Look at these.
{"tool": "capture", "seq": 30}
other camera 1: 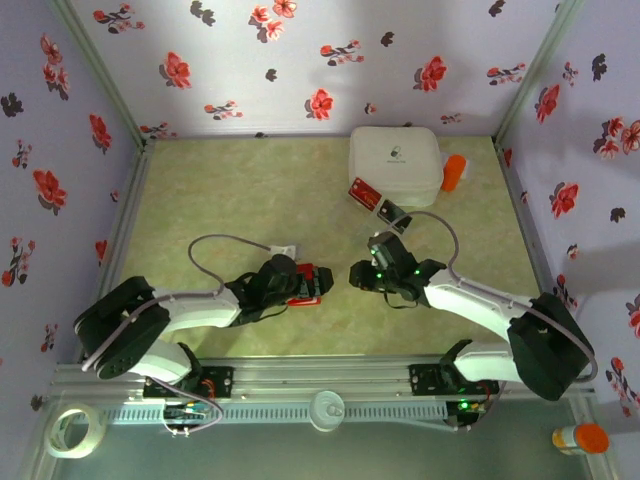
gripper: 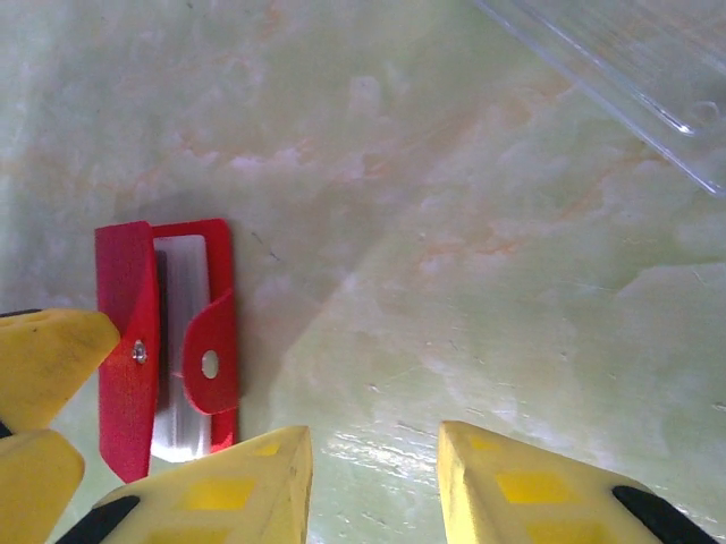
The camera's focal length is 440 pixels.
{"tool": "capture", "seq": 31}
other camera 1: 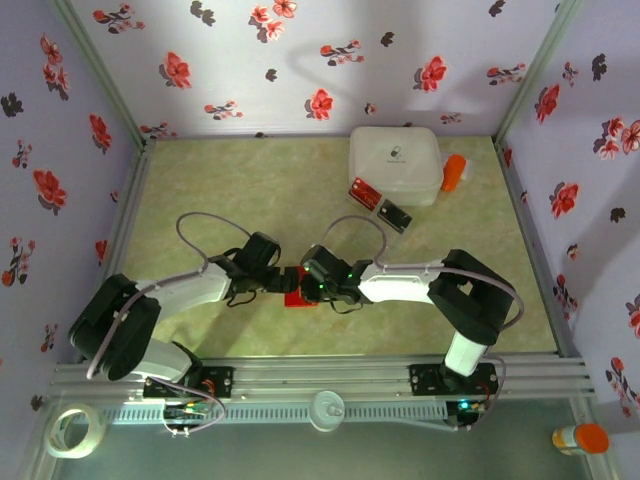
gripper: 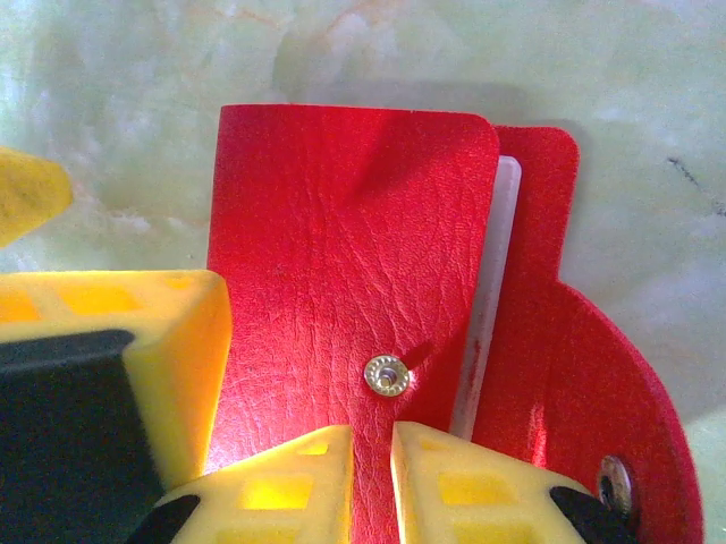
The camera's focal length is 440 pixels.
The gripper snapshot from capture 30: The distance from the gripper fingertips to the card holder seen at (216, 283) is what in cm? 11.9 cm
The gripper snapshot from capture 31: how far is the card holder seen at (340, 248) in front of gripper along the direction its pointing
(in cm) 1.8 cm
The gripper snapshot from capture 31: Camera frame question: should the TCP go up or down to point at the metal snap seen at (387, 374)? Up
